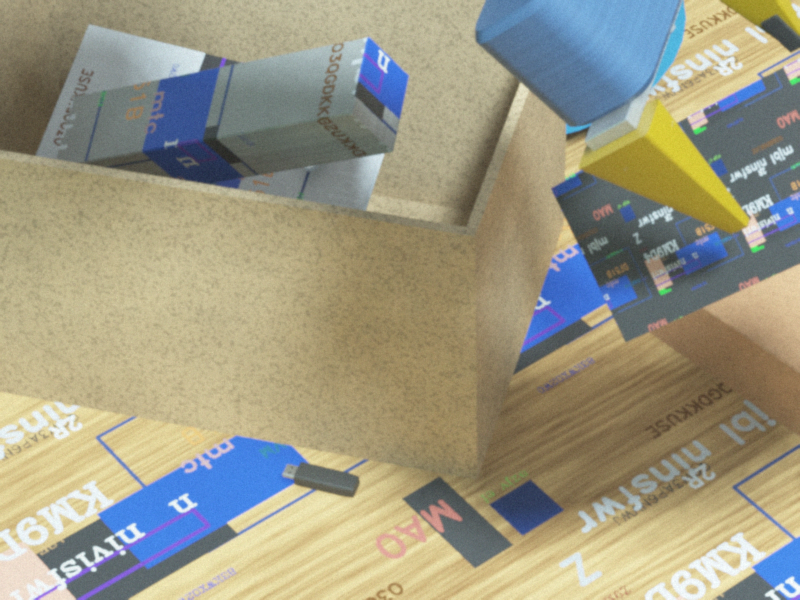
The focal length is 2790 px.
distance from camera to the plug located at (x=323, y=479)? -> Approximately 1.42 m.
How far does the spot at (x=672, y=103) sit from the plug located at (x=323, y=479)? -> Approximately 0.36 m.
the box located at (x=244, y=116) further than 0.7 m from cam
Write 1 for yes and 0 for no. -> 1
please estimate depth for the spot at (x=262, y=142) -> Approximately 1.36 m.
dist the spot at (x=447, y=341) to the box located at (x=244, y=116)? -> Approximately 0.15 m.
